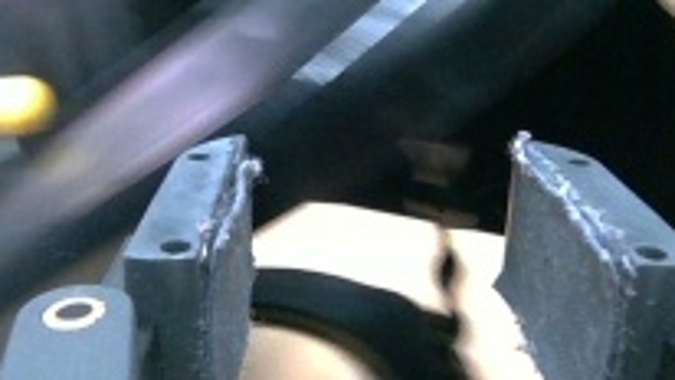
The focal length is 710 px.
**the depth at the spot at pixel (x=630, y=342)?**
Depth: 2.8 inches.

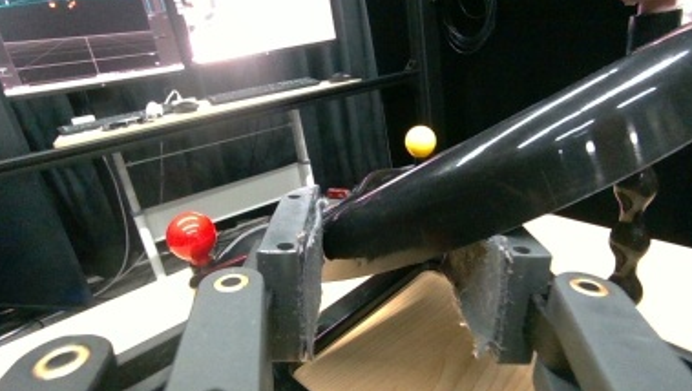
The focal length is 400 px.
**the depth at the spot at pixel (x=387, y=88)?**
Depth: 55.2 inches.

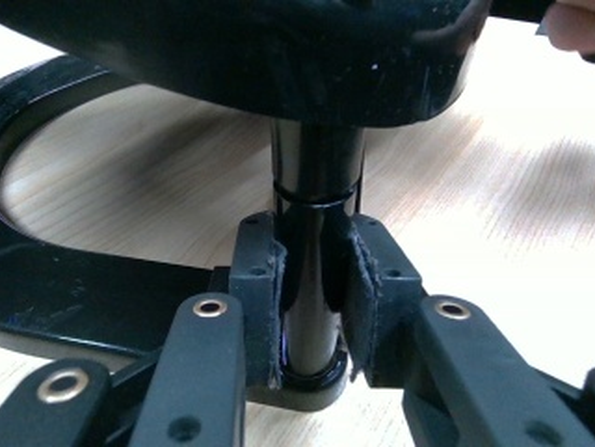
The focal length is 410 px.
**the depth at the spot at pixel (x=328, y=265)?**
Depth: 3.4 inches.

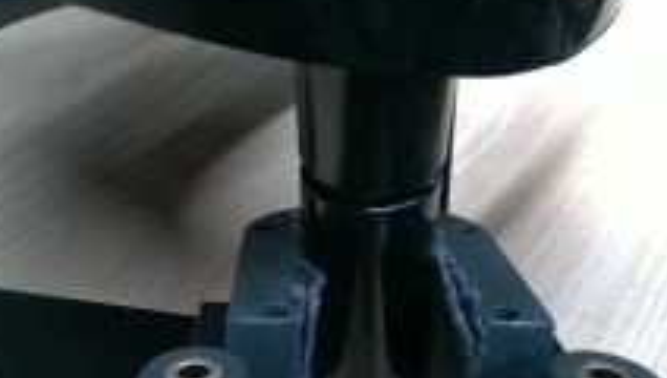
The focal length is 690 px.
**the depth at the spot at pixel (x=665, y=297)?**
Depth: 6.5 inches.

